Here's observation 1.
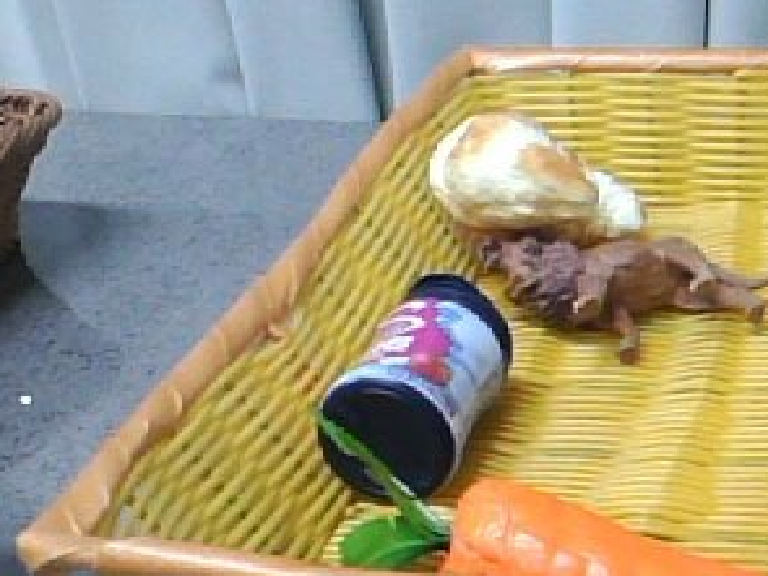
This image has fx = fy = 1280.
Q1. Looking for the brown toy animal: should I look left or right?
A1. right

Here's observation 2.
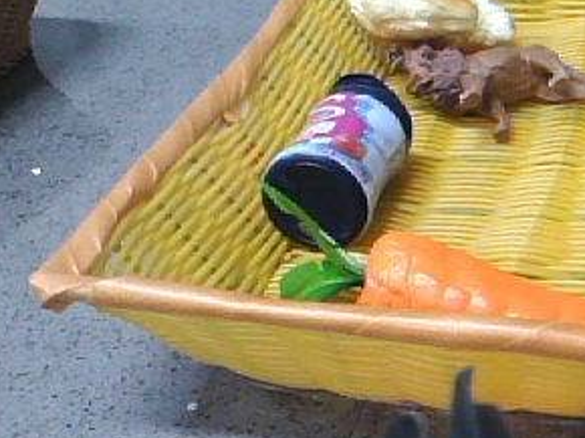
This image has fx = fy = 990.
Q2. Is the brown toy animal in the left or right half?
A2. right

